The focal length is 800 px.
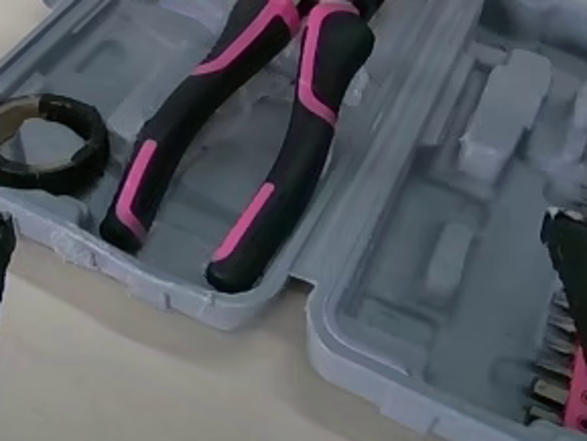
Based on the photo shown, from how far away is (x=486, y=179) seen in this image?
26.9cm

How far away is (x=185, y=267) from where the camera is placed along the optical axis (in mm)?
236

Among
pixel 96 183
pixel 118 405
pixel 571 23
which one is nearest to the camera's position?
pixel 118 405

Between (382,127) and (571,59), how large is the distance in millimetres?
106

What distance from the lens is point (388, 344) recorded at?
0.694 feet

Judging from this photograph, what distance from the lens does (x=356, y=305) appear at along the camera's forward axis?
22.8 centimetres

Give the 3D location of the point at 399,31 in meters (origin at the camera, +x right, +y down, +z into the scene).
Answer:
(0.039, -0.072, 0.305)

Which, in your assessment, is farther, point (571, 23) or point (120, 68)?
point (571, 23)

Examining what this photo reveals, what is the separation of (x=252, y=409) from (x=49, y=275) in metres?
0.07

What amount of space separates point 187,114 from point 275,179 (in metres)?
0.04

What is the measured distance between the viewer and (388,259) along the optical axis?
0.24 m

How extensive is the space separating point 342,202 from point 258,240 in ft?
0.10

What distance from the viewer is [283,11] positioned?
26.9 cm

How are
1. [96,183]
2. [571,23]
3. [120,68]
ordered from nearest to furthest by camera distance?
[96,183], [120,68], [571,23]

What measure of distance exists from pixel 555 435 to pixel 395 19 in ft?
0.56

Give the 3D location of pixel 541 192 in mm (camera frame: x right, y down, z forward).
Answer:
(81, -10, 271)

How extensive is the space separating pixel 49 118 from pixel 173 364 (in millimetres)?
97

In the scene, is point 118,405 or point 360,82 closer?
point 118,405

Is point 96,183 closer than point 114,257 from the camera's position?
No

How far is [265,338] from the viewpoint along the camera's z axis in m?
0.23

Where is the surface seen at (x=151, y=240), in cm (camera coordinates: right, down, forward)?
(-4.4, 0.6, 24.0)

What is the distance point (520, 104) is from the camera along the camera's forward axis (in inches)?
11.17

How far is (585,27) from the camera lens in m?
0.32
